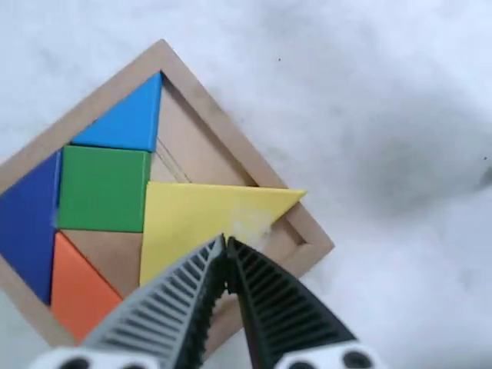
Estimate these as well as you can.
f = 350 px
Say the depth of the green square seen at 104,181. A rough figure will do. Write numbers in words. fifteen centimetres
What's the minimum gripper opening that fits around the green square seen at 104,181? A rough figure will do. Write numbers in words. three centimetres
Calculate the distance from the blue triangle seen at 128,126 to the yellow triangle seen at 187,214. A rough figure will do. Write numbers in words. five centimetres
